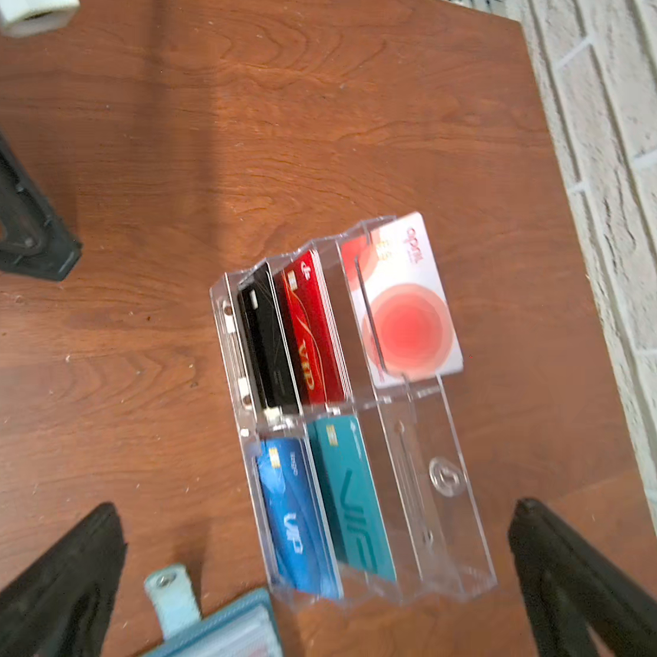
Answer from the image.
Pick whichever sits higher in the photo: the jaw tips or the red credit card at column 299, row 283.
the red credit card at column 299, row 283
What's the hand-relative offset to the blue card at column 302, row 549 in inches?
left by 0, down by 6, forward by 4
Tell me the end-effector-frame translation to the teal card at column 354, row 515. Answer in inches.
right by 1, down by 5, forward by 4
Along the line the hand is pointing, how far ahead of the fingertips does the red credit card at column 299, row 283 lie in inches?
7
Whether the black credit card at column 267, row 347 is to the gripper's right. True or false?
false
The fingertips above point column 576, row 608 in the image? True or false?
true
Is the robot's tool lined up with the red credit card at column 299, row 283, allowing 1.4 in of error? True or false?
true
